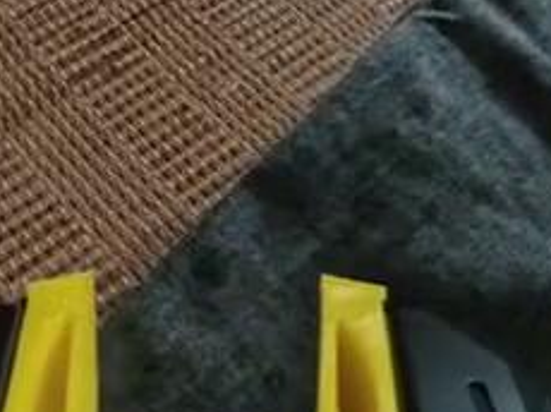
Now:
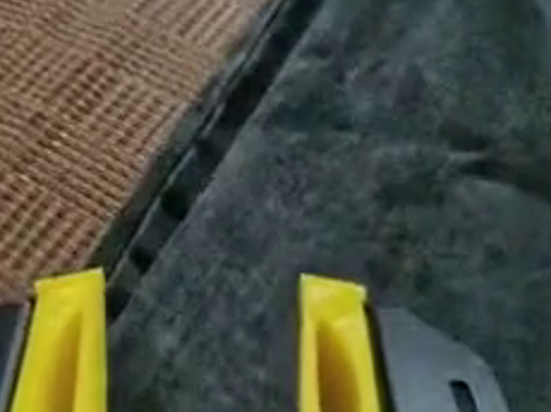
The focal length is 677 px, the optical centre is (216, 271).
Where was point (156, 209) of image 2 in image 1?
out of view
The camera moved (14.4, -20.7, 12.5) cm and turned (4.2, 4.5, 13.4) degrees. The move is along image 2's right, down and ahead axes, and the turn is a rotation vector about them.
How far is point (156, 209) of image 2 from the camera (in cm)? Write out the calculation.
Same point in image 1: out of view, so can't triangulate
Depth by eye ≈ 24.8 cm
